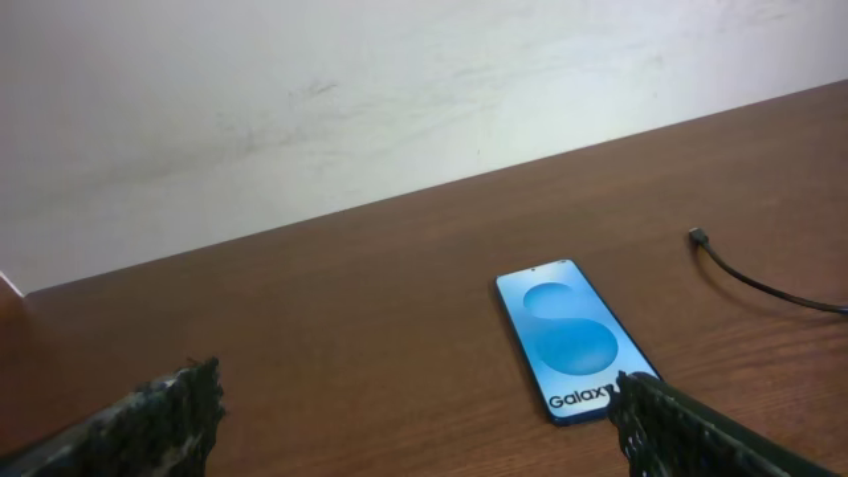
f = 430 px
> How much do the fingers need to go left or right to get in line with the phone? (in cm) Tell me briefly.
Should be 11.1 centimeters right.
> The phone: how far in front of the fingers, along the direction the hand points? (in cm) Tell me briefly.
Around 17.4 centimeters forward.
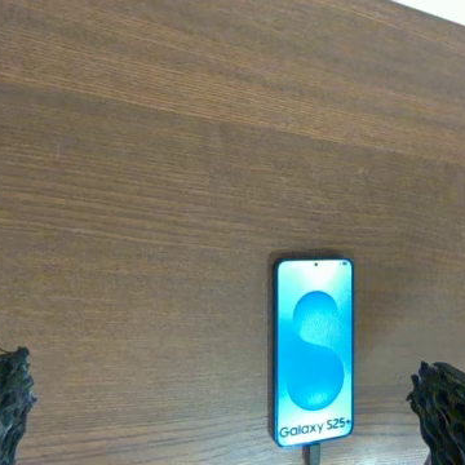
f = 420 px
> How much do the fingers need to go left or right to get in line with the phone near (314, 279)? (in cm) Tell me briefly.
Should be 7.2 centimeters right.
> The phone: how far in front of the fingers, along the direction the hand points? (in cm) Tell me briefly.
Around 23.5 centimeters forward.
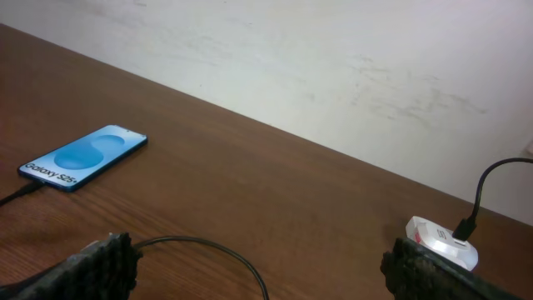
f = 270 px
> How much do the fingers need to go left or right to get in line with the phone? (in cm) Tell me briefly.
Should be 25.1 centimeters left.
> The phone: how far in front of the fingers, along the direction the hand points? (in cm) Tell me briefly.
Around 22.2 centimeters forward.
